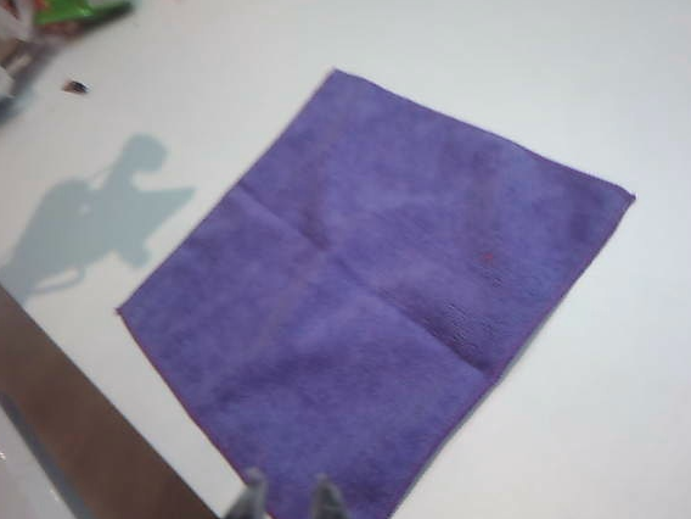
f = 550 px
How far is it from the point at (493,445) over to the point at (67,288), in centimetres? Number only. 41.9
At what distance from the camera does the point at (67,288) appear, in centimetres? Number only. 53.0
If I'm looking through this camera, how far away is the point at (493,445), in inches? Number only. 12.3
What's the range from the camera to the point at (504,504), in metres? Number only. 0.295
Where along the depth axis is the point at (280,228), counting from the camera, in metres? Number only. 0.460
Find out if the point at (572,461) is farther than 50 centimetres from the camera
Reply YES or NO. NO.
